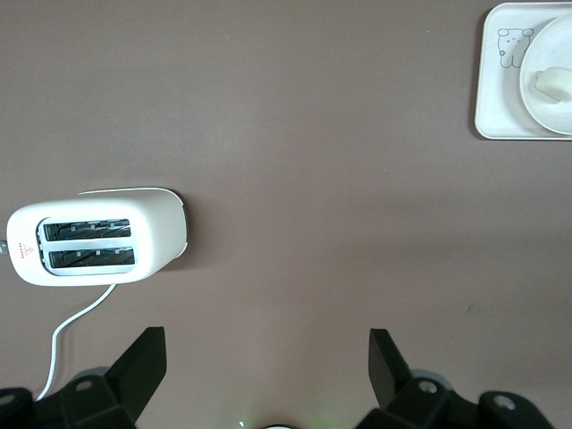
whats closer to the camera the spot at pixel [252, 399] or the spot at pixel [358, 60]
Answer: The spot at pixel [358, 60]
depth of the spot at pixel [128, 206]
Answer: About 496 mm
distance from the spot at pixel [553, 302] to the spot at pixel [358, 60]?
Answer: About 588 mm
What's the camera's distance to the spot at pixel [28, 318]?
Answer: About 694 mm
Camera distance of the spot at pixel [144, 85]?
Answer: About 616 mm
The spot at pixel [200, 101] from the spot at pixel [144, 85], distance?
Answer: About 105 mm
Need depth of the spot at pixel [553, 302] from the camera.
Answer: About 661 mm
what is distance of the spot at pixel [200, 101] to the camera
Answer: About 618 mm
